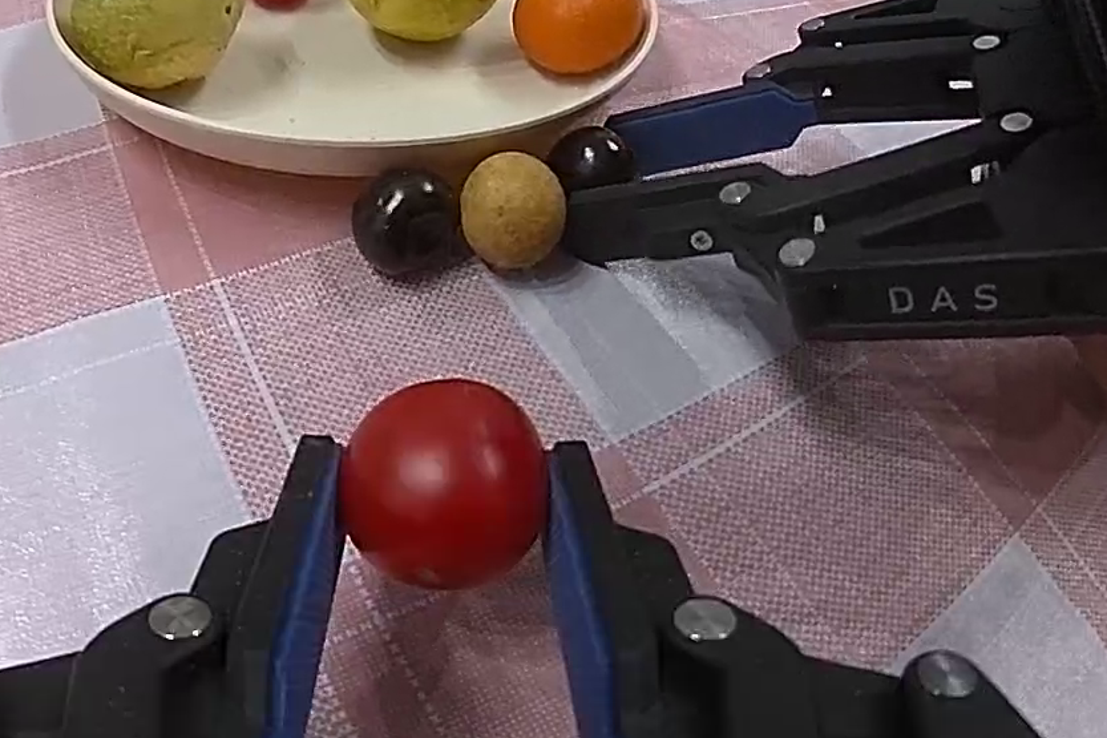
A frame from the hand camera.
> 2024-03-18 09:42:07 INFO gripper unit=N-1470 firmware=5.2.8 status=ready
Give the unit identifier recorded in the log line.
N-1470
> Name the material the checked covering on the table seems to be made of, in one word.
Fabric
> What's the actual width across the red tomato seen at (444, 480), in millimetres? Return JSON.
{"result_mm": 29}
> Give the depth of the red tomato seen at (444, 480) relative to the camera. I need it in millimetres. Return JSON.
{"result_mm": 107}
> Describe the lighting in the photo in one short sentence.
The scene is fairly evenly lit, with soft shadows and some shiny highlights.
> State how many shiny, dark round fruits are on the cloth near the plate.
There are two shiny, dark round fruits.
